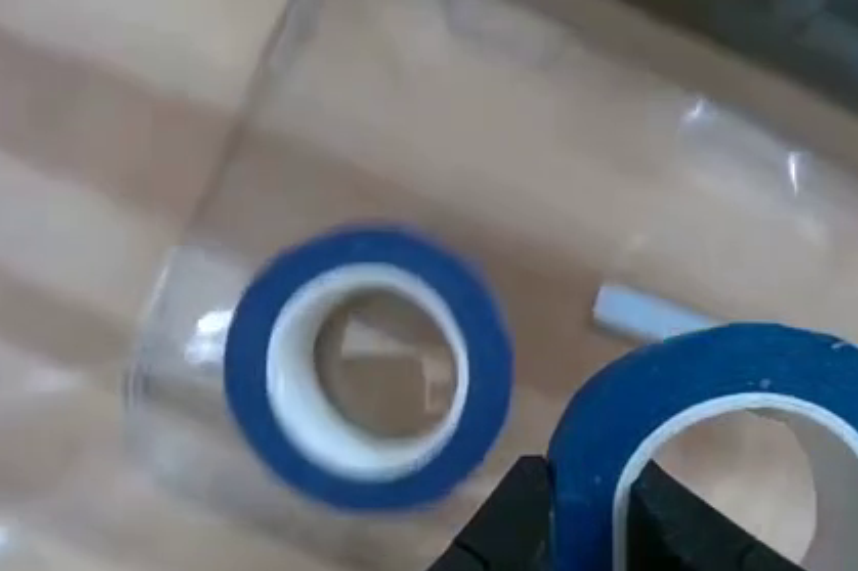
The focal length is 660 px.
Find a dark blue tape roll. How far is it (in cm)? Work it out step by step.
Position in the image: (390, 246)
Endpoints: (224, 369), (510, 369)
Size in pixels = 510 − 224 = 286 px
True size ≈ 6.2 cm
Distance = focal length × true size / size in pixels = 660 × 6.2 / 286 = 14.3 cm
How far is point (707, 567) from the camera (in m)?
0.068
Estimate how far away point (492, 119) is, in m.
0.166
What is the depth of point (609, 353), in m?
0.171
